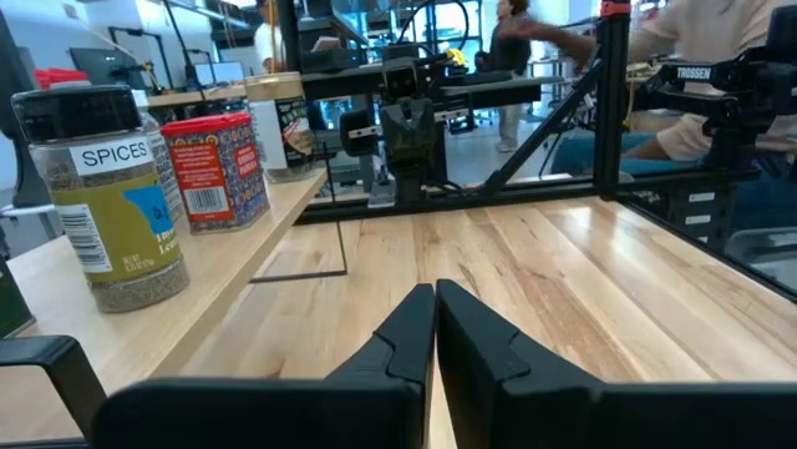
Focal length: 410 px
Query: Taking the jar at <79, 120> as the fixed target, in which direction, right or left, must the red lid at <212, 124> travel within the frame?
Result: left
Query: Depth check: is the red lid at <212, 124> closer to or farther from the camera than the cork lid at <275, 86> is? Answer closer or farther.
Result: closer
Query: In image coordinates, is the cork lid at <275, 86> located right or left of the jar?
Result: right
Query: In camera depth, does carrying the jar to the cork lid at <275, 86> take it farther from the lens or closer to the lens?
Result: farther
